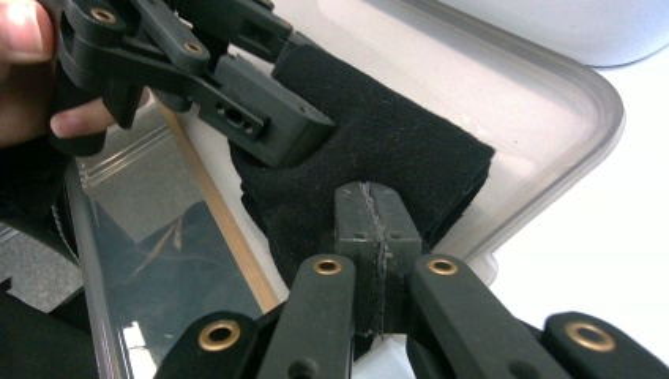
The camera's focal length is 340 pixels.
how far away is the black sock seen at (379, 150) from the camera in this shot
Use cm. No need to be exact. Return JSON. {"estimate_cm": 10}
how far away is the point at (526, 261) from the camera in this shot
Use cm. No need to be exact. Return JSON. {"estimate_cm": 12}
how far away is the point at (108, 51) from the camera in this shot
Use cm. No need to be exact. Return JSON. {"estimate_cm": 9}
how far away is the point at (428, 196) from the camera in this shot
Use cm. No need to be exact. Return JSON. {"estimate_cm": 10}
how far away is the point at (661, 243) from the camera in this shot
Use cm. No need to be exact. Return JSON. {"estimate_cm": 11}
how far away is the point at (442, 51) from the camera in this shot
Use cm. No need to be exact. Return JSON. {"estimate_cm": 19}
